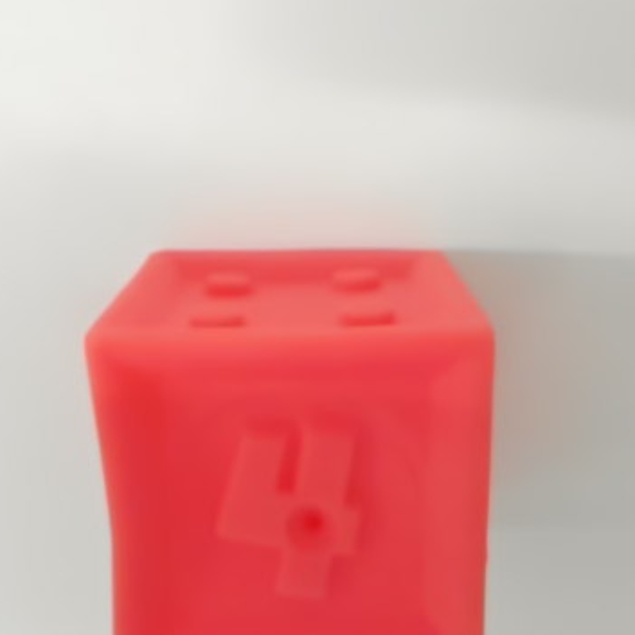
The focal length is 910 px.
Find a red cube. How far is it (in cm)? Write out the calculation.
Pixel: (294, 400)
Endpoints: (104, 466), (487, 462)
Span in the image = √((487 - 104)² + (466 - 462)²) = 383 px
Real span ≈ 5.4 cm
Depth = focal length × real span / span in the image = 910 × 5.4 / 383 = 12.8 cm
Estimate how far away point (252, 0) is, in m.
0.15
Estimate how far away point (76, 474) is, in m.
0.18
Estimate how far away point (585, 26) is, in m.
0.15
